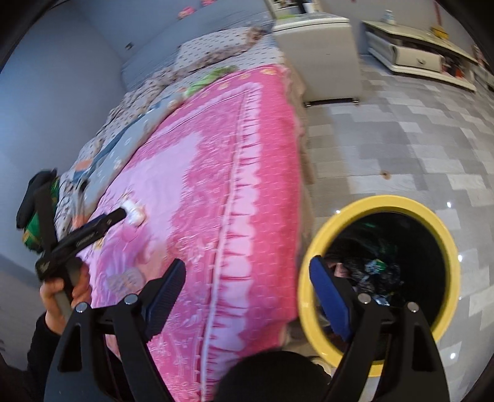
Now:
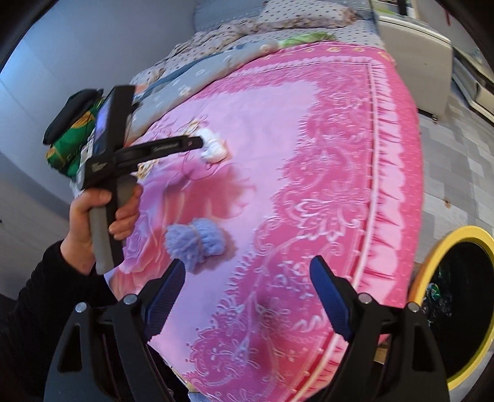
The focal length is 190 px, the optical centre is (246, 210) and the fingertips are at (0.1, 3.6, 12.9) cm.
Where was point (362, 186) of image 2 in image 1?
[217, 215]
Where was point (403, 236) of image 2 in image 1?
[255, 242]
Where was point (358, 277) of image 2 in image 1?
[216, 283]
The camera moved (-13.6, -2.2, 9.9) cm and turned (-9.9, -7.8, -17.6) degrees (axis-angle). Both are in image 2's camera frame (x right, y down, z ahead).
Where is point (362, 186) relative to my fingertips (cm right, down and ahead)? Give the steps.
In image 1: (217, 215)
Lens distortion: too large to triangulate
Estimated depth ≈ 19.4 cm
Right of the camera ≈ 13.8 cm
Down from the camera ≈ -3.0 cm
Offset = (right, down, depth) − fingertips = (13.8, -3.0, 19.4) − (0.1, 3.6, 12.9) = (13.7, -6.6, 6.5) cm
Between the fingers? no
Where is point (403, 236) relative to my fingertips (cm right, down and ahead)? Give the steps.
In image 1: (255, 242)
Lens distortion: too large to triangulate
Estimated depth ≈ 15.6 cm
Right of the camera ≈ 17.5 cm
Down from the camera ≈ 2.8 cm
Offset = (right, down, depth) − fingertips = (17.5, 2.8, 15.6) − (0.1, 3.6, 12.9) = (17.4, -0.8, 2.7) cm
Between the fingers? no
